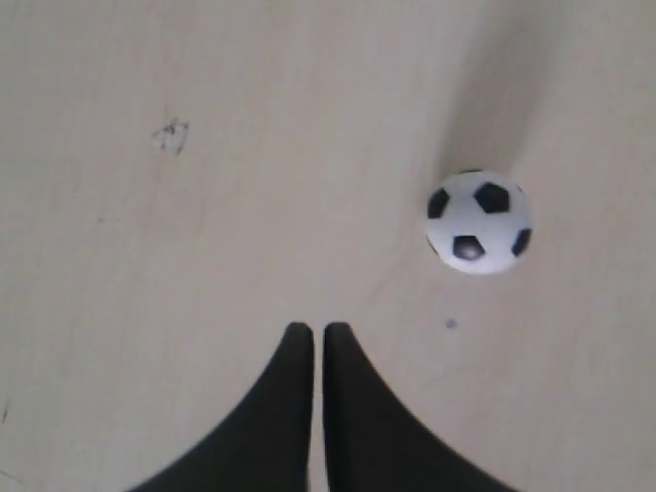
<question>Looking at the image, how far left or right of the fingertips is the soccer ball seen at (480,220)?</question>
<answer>right: 1.9 inches</answer>
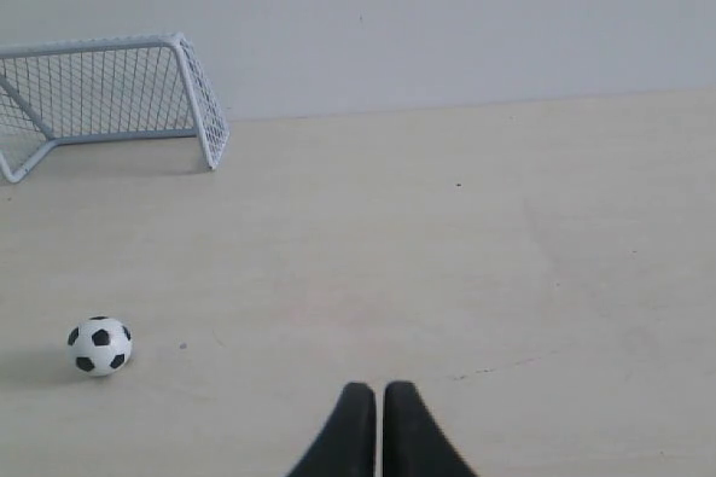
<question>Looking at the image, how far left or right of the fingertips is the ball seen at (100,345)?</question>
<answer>left: 6.4 inches</answer>
